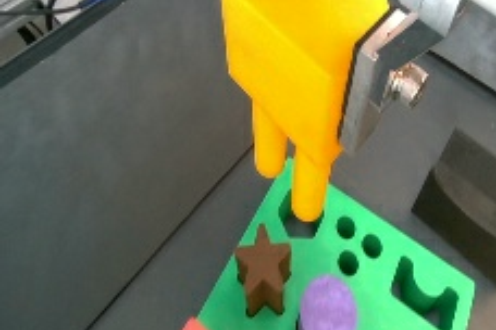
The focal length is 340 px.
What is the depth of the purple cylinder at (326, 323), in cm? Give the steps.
Physical size ≈ 4.8 cm
Opposite edges: (299, 323), (355, 323)
Size in the image = 355 − 299 = 56 px
Depth = focal length × physical size ÷ size in the image = 340 × 4.8 ÷ 56 = 29.1 cm
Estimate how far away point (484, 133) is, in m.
0.502
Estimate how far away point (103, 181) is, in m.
0.384
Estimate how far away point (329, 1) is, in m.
0.133
